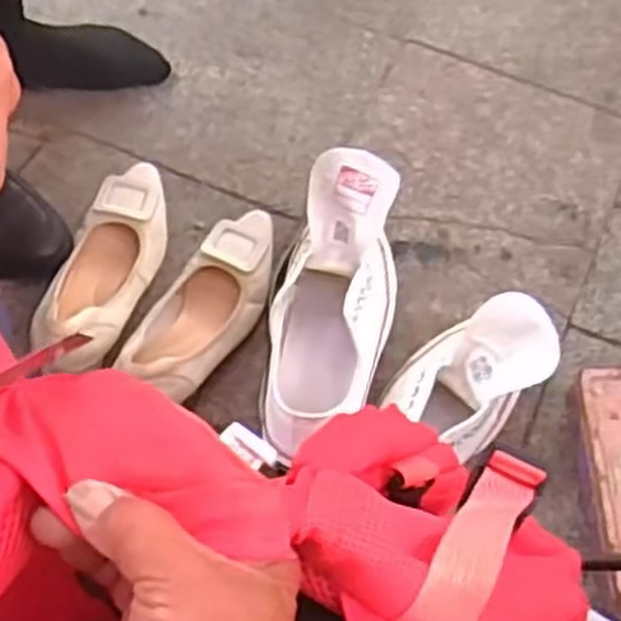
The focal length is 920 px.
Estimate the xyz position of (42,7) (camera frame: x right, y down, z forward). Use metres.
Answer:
(-0.301, -0.340, 1.063)

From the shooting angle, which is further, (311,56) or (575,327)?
(311,56)

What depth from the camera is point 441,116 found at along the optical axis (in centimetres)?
101.3

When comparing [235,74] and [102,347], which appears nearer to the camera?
[102,347]

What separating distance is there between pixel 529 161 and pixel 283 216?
271mm

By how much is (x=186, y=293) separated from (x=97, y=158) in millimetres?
204

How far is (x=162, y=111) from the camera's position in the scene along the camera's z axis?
3.302ft

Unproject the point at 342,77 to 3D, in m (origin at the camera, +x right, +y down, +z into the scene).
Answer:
(0.036, -0.259, 1.039)

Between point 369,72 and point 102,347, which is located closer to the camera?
point 102,347

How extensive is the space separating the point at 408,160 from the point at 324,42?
0.622 feet

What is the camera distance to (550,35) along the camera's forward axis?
3.555ft

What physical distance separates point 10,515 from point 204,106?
29.57 inches

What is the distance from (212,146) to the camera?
3.240 ft

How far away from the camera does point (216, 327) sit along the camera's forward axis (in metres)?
0.84

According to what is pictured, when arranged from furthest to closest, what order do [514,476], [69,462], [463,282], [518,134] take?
[518,134] → [463,282] → [514,476] → [69,462]

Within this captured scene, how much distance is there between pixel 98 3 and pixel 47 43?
0.14 meters

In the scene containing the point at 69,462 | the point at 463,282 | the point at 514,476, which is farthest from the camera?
the point at 463,282

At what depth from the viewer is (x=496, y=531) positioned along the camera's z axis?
1.195 feet

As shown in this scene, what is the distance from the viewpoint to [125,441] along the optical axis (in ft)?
1.08

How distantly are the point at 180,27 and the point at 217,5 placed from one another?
0.176 ft

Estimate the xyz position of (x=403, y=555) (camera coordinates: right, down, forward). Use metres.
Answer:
(0.034, 0.090, 0.335)

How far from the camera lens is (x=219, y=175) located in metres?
0.97

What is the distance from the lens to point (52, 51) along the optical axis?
0.97m
